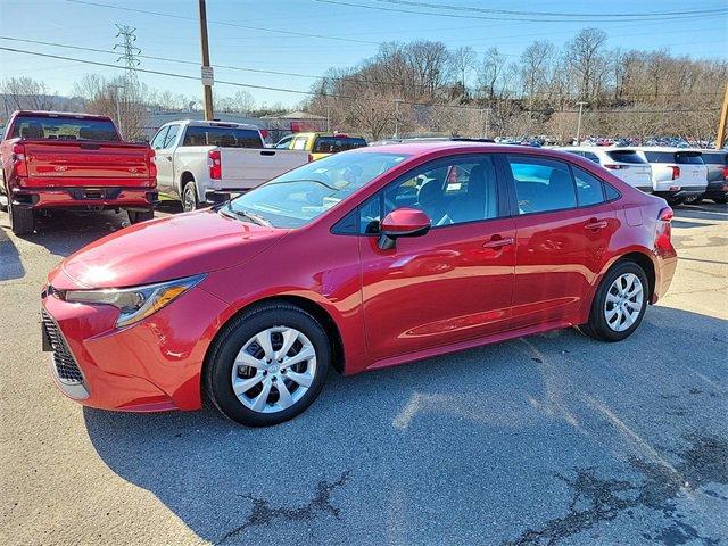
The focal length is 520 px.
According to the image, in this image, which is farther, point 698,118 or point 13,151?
point 698,118

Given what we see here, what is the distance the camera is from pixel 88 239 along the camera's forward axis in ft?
25.9

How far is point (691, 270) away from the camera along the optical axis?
7340 mm

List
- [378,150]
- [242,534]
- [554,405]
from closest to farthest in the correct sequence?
[242,534] → [554,405] → [378,150]

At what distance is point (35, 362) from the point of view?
3.73m

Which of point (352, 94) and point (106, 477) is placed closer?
point (106, 477)

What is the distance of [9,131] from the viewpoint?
901 centimetres

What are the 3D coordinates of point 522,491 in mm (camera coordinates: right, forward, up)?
(762, 2502, -1052)

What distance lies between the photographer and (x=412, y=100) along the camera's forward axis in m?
74.1

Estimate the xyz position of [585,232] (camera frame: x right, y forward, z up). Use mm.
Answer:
(1718, 4043, 313)

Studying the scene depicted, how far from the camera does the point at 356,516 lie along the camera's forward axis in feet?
7.58

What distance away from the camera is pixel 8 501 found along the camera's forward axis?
236 centimetres

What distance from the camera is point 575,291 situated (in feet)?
13.4

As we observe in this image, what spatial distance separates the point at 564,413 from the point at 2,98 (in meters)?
60.2

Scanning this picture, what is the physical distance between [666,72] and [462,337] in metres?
82.3

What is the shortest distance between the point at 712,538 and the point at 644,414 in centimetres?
109

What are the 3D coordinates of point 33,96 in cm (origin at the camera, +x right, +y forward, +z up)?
(-3198, 5041, 1712)

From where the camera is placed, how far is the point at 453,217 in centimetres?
350

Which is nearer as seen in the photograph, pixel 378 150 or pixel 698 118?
pixel 378 150

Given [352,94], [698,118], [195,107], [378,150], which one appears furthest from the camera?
[195,107]

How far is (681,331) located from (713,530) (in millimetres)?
2899

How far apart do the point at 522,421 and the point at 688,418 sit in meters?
1.09

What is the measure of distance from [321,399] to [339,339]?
0.46 metres
